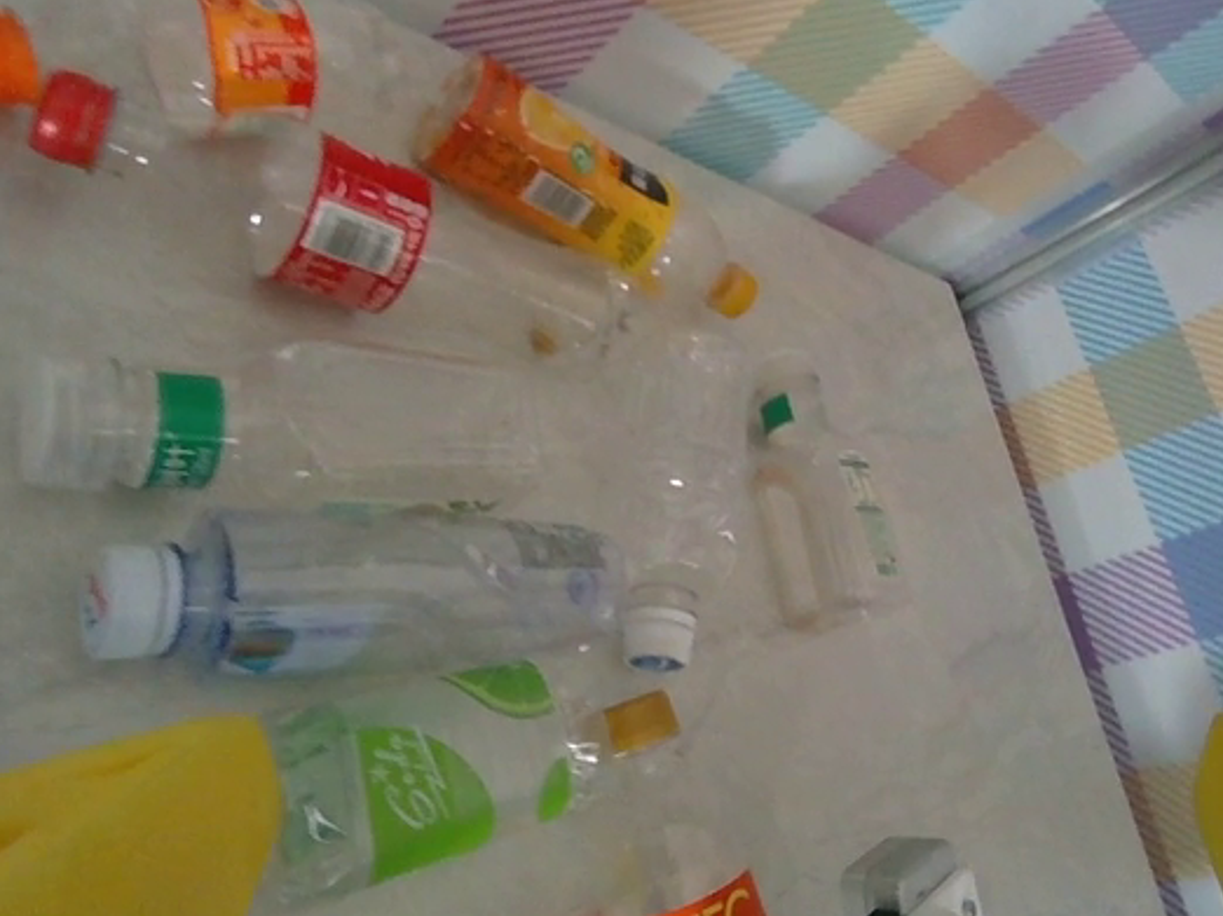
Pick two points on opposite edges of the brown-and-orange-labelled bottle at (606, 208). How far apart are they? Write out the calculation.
Physical span ≈ 20.4 cm
Opposite edges: (438, 101), (750, 301)
Apparent span = √((750 − 438)² + (301 − 101)²) = 371 px
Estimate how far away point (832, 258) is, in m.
0.746
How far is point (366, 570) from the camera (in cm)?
30.4
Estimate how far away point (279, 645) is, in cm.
28.4
